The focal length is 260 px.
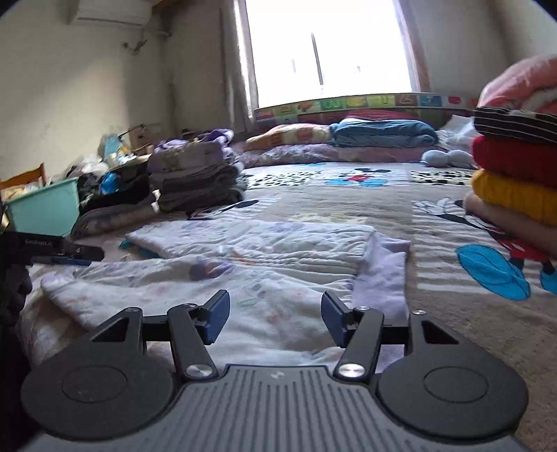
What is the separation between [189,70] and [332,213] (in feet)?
7.612

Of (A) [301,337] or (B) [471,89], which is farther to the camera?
(B) [471,89]

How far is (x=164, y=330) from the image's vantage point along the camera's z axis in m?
0.086

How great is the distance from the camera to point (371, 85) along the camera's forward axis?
1.571 m

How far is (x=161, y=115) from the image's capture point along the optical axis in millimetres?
2155

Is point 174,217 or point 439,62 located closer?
point 174,217

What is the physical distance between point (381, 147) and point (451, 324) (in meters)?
1.218

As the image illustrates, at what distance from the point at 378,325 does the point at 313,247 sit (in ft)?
0.696

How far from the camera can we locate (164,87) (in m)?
2.125

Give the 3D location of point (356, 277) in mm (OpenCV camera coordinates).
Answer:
(75, 40, 230)

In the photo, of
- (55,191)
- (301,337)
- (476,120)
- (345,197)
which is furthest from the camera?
(55,191)

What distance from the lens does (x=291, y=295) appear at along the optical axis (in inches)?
8.11

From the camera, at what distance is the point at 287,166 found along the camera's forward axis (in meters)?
1.319

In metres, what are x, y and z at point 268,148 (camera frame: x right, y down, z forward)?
(-0.042, -0.541, 1.571)

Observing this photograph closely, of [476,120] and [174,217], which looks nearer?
[476,120]

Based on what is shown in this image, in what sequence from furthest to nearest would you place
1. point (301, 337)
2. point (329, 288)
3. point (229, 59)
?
point (229, 59) > point (329, 288) > point (301, 337)

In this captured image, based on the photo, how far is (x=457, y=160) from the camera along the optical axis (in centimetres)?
84.0

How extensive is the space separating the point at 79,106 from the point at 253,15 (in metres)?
1.613

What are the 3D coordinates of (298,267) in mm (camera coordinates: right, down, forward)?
(23, 34, 259)

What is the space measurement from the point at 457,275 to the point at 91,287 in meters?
0.435

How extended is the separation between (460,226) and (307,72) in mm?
1854

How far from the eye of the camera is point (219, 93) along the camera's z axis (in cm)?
196.2

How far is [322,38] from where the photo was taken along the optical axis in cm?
155.5
